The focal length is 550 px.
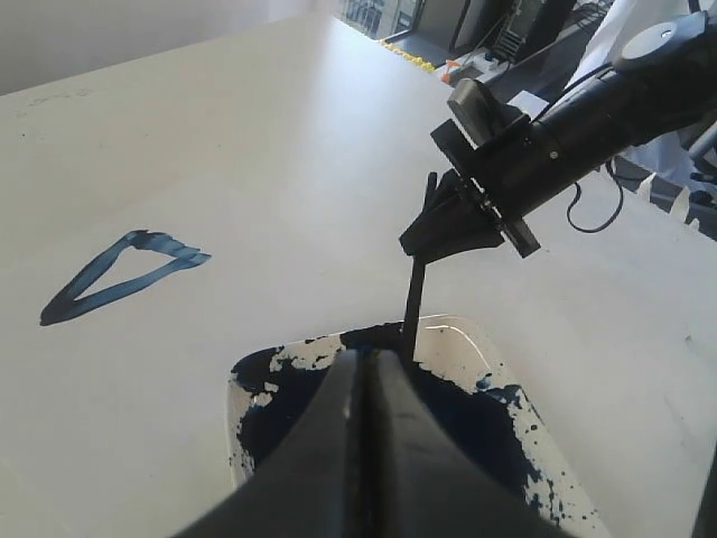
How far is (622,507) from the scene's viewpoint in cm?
39.9

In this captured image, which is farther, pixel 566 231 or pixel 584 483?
pixel 566 231

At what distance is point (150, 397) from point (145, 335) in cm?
5.4

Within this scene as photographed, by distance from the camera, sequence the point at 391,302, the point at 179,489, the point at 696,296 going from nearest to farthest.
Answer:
the point at 179,489, the point at 391,302, the point at 696,296

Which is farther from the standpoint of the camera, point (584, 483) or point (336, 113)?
point (336, 113)

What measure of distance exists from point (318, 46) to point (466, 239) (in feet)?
1.883

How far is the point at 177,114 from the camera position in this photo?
64.7 cm

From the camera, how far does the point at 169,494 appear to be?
1.142ft

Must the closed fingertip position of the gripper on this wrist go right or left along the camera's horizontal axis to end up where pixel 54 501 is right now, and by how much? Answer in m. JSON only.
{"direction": "left", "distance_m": 0.183}

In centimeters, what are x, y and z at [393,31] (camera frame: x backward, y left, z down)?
(-267.2, -17.6, -102.2)

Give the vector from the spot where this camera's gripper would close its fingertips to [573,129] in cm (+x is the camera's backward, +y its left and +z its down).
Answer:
(-23.6, -13.7, -10.5)

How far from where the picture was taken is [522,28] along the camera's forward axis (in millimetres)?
2571

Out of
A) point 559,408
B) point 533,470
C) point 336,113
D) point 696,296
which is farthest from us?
point 336,113

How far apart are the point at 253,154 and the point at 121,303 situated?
0.242 metres

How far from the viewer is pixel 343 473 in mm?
72

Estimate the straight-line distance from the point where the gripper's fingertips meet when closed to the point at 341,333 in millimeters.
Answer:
321

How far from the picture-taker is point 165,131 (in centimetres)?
61.9

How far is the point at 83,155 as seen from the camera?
0.565 metres

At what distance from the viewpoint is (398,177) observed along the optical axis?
0.640 metres

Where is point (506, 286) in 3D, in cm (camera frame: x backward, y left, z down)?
(-54.3, -14.7, 4.2)

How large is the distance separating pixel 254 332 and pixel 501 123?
24.7 cm

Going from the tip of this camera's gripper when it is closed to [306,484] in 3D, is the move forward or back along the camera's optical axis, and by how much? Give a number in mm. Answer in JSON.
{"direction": "back", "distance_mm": 50}

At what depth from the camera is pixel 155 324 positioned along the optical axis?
0.434m

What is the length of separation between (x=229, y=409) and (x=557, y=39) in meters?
2.874

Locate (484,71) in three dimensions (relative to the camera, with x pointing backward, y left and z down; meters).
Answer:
(-2.478, -0.569, -0.772)

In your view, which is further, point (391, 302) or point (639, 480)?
point (391, 302)

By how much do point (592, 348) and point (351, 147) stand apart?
347 millimetres
